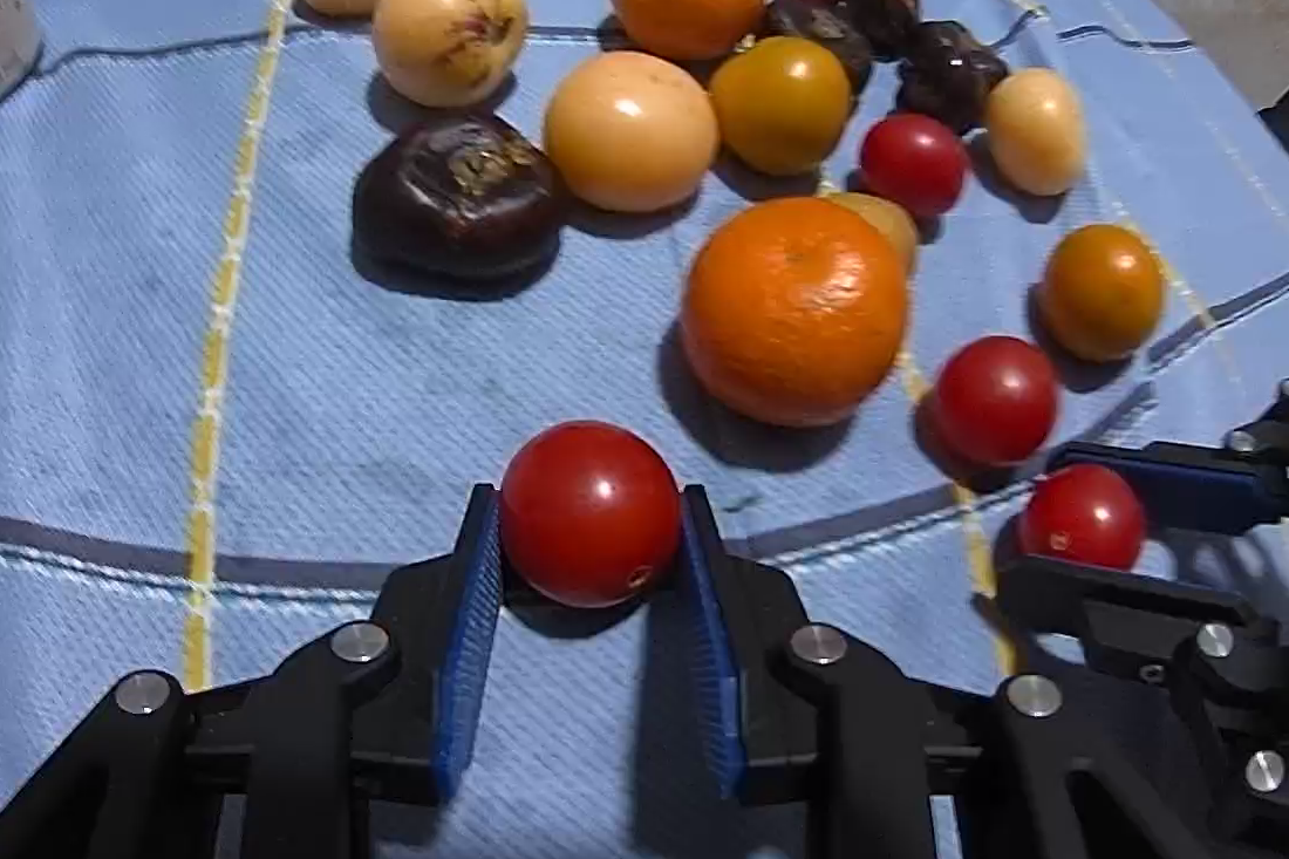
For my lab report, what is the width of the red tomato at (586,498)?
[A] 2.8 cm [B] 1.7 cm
[A] 2.8 cm
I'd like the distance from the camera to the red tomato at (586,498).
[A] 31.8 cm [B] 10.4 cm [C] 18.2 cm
[B] 10.4 cm
